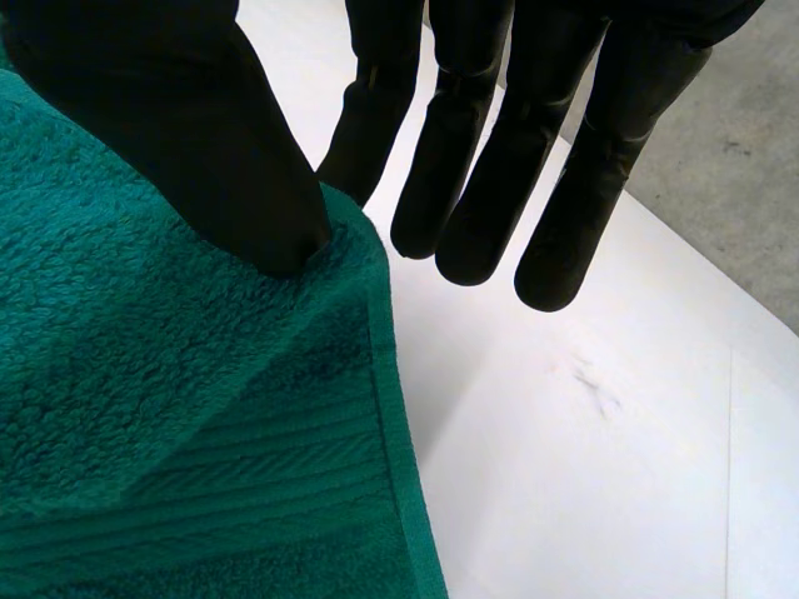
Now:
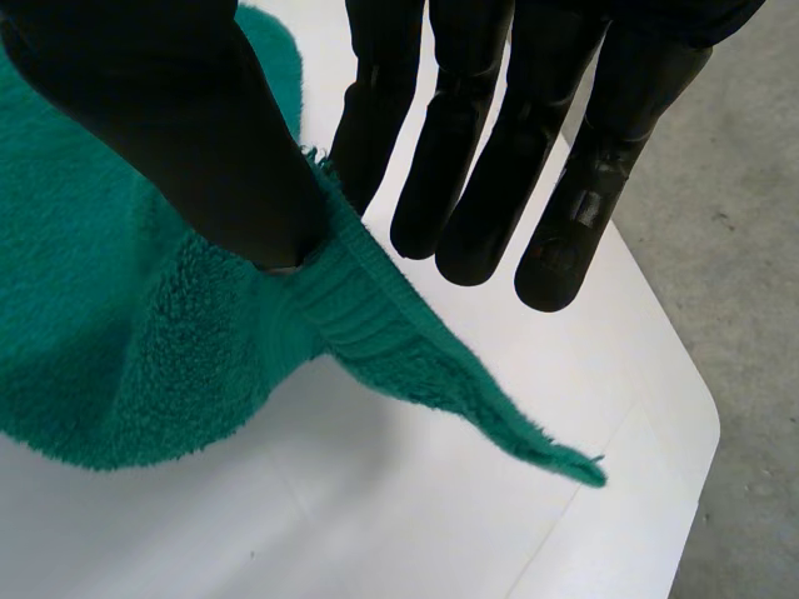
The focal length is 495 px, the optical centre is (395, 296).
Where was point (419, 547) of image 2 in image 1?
[610, 577]
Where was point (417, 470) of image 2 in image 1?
[567, 486]
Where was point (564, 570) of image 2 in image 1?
[764, 558]
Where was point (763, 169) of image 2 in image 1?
[759, 85]
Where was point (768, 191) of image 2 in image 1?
[772, 104]
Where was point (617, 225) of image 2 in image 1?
[628, 190]
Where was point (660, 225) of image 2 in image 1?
[673, 175]
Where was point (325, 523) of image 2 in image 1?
[501, 580]
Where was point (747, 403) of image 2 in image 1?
out of view
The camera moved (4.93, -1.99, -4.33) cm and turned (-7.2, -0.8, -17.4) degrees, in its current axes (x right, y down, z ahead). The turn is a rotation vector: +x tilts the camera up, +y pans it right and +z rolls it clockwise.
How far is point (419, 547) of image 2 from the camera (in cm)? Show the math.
Match in image 1: (610, 577)
Lens distortion: small
With the camera's turn undone = (610, 577) rotated by (7.2, 0.8, 17.4) degrees = (524, 550)
Disparity in x = 524 − 419 = 105 px
Pixels from centre = 524 − 395 = 129 px
Depth = (focal length × move right − pixels from centre × move ahead) / disparity = (495 × 4.93 − 129 × (-4.33)) / 105 = (2440.35 − (-558.57)) / 105 = 2998.92 / 105 = 28.6 cm
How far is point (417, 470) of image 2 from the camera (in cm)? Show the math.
Match in image 1: (567, 486)
Lens distortion: small
With the camera's turn undone = (567, 486) rotated by (7.2, 0.8, 17.4) degrees = (514, 460)
Disparity in x = 514 − 417 = 97 px
Pixels from centre = 514 − 395 = 119 px
Depth = (focal length × move right − pixels from centre × move ahead) / disparity = (495 × 4.93 − 119 × (-4.33)) / 97 = (2440.35 − (-515.27)) / 97 = 2955.62 / 97 = 30.5 cm
